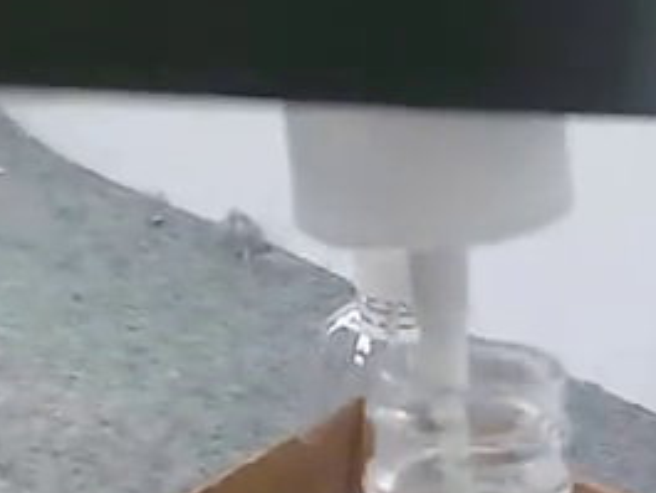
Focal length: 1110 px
- nearer the camera? the spot at pixel <637, 476> or the spot at pixel <77, 196>
= spot at pixel <637, 476>
- Please estimate how far the spot at pixel <144, 231> lies from the spot at pixel <129, 241>. [m]
= 0.018
- The spot at pixel <600, 182> — depth (m)?
= 0.532
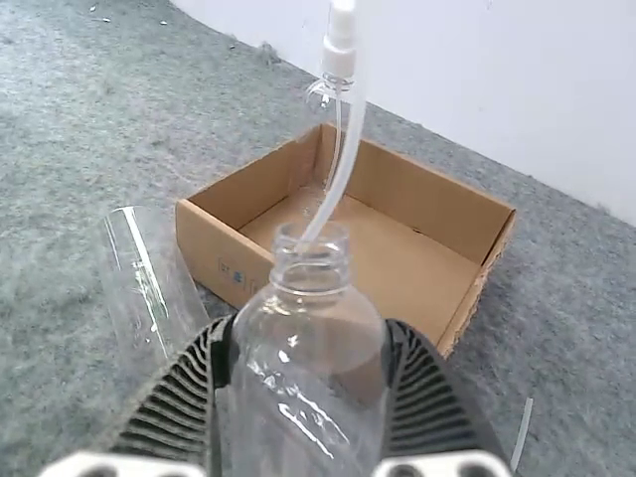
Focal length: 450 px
- nearer the camera? the spot at pixel <597, 445> or the spot at pixel <314, 431>
= spot at pixel <314, 431>
- Please estimate how far the cardboard box at pixel <224, 249> lies from the spot at pixel <597, 445>. [m]
= 0.239
- The cardboard box at pixel <224, 249> — depth (m)?
= 0.242
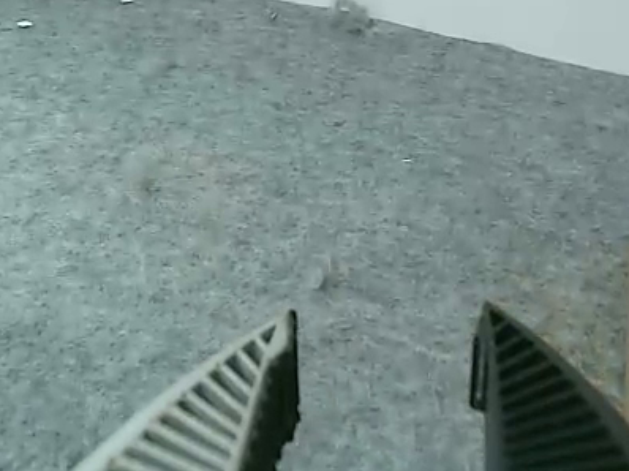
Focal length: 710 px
- nearer the camera? the spot at pixel <29, 166> or the spot at pixel <152, 316>
= spot at pixel <152, 316>
- Please estimate how far the spot at pixel <29, 166> lies from the spot at pixel <476, 229>. [m]
= 0.227
- The spot at pixel <231, 3> — depth (m)?
= 0.513
